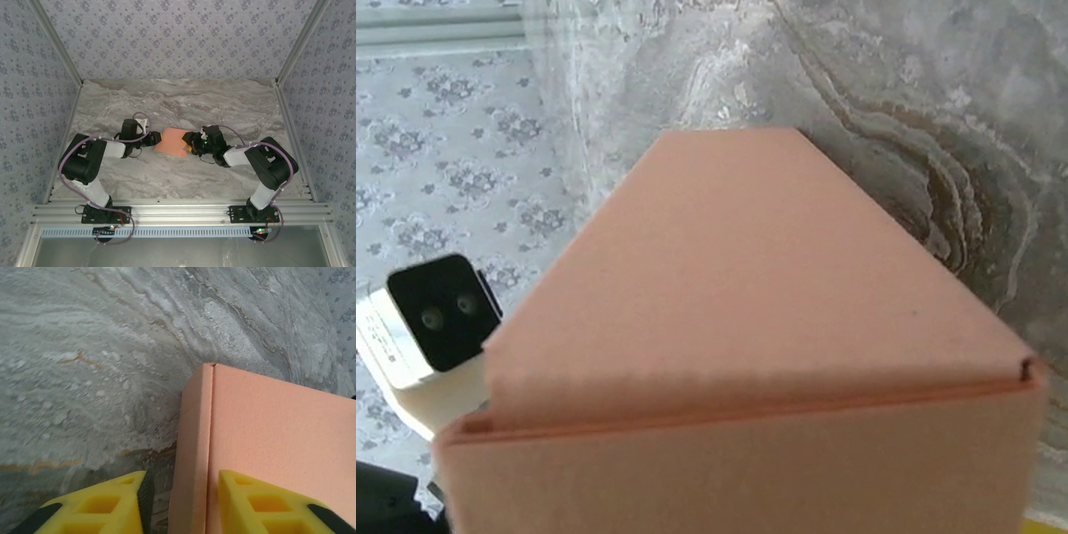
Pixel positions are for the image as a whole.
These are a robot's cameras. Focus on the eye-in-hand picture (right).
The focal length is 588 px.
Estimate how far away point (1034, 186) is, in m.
0.106
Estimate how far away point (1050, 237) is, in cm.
10.5
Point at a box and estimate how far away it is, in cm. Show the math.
Position in the image: (755, 489)
Edges: (488, 391), (1046, 391)
Size in pixels = 1046 - 488 = 558 px
True size ~ 4.3 cm
Depth = focal length * true size / size in pixels = 588 * 4.3 / 558 = 4.5 cm
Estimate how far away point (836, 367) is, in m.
0.046
